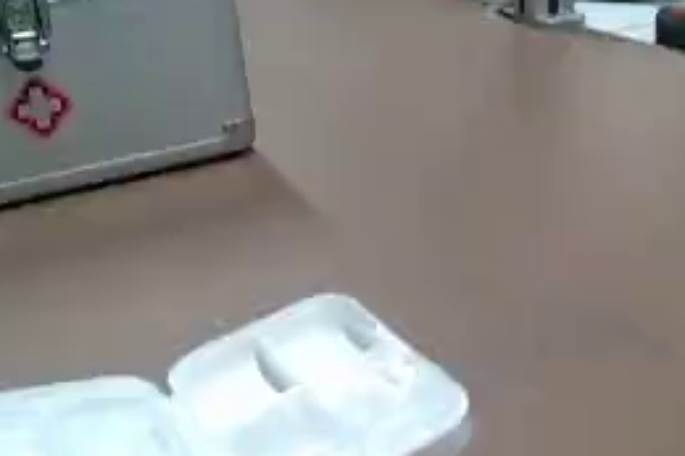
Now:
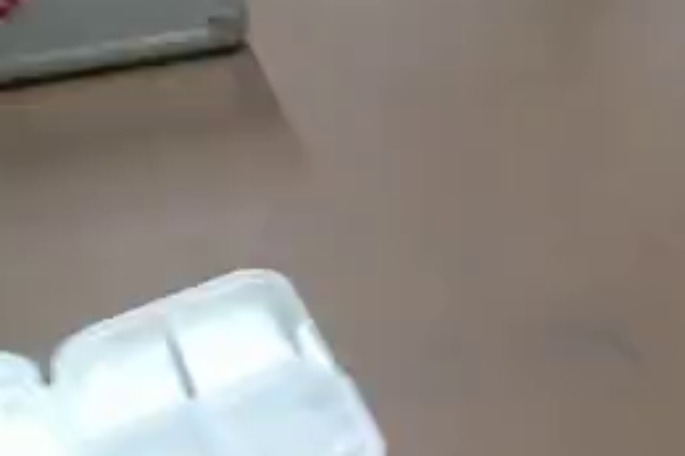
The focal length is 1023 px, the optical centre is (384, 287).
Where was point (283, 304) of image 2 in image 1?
[359, 316]
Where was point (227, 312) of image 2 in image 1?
[308, 330]
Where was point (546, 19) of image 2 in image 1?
[510, 109]
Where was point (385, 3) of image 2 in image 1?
[367, 109]
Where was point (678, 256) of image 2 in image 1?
[661, 267]
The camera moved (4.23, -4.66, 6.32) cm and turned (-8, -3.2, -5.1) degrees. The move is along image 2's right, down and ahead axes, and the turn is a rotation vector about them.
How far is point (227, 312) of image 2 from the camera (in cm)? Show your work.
In image 1: (308, 330)
Lens distortion: small
Corrected for the turn = (308, 330) rotated by (8, 3.2, 5.1) degrees = (368, 183)
Shift in x = 368 - 227 = 141 px
Pixels from centre = 368 - 384 = -16 px
Depth = (focal length * move right - pixels from centre * move ahead) / shift = (1023 * 4.23 - (-16) * 6.32) / 141 = (4327.29 - (-101.12)) / 141 = 4428.41 / 141 = 31.4 cm
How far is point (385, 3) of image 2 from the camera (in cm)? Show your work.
In image 1: (367, 109)
Lens distortion: small
Corrected for the turn = (367, 109) rotated by (8, 3.2, 5.1) degrees = (448, -41)
Shift in x = 448 - 385 = 63 px
Pixels from centre = 448 - 384 = 64 px
Depth = (focal length * move right - pixels from centre * move ahead) / shift = (1023 * 4.23 - 64 * 6.32) / 63 = (4327.29 - 404.48) / 63 = 3922.81 / 63 = 62.3 cm
